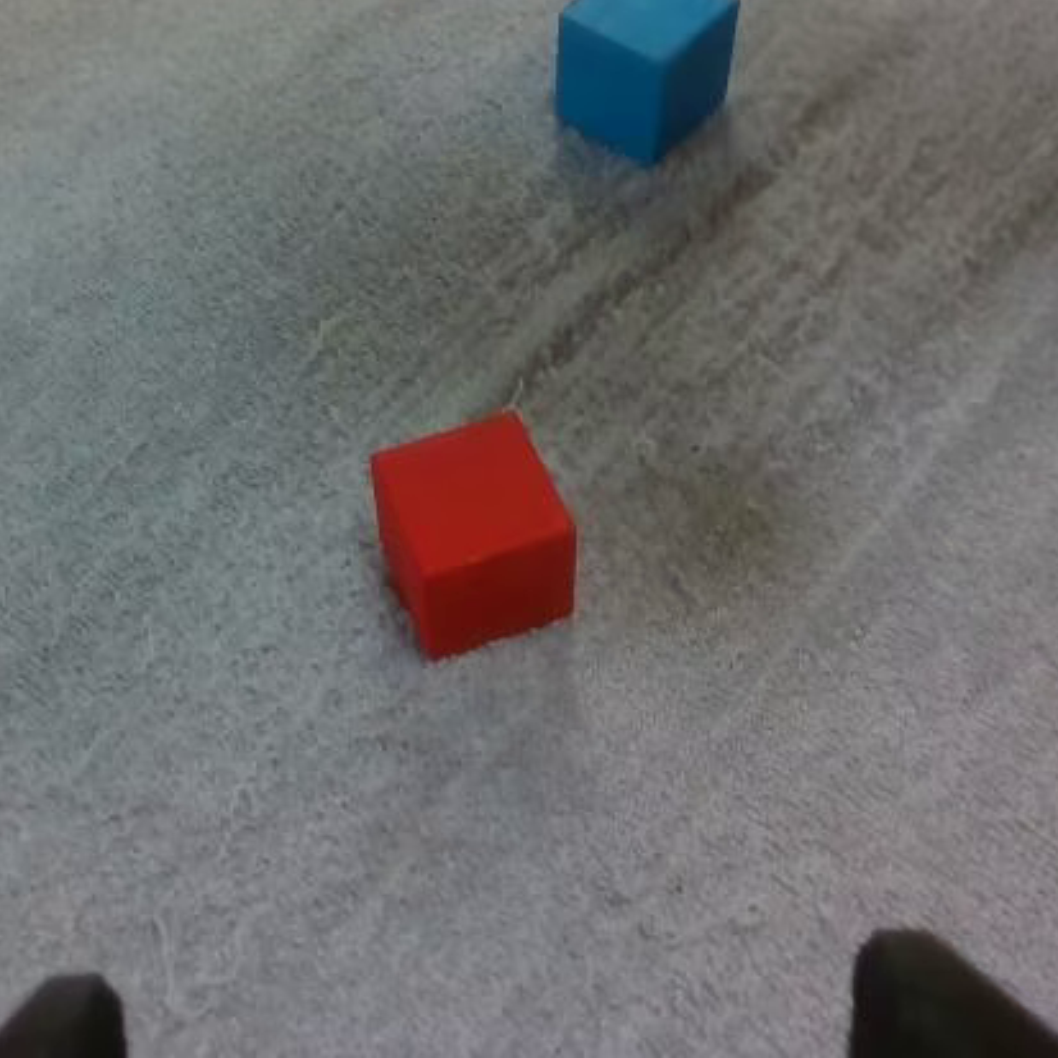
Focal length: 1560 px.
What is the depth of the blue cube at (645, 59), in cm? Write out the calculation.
Physical size: about 5.6 cm
Endpoints: (559, 16), (724, 98)
Apparent size = sqrt((724 - 559)^2 + (98 - 16)^2) = 184 px
Distance = focal length * physical size / apparent size = 1560 * 5.6 / 184 = 47.5 cm
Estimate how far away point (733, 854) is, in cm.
34.4
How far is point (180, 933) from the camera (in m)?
0.34
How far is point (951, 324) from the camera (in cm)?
41.8
